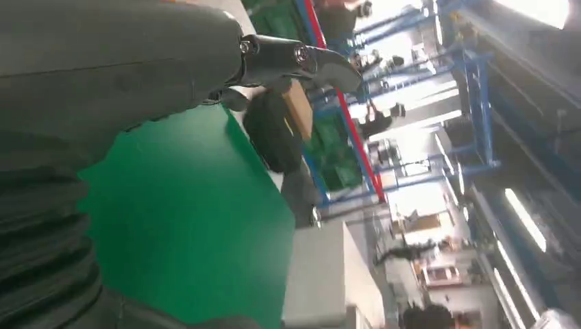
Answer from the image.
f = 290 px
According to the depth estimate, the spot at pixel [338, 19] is 2451 millimeters from the camera.
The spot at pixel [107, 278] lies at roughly 388 millimeters from the camera.
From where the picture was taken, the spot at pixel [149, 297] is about 444 millimeters away.
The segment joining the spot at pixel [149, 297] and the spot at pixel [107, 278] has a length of 81 millimeters.
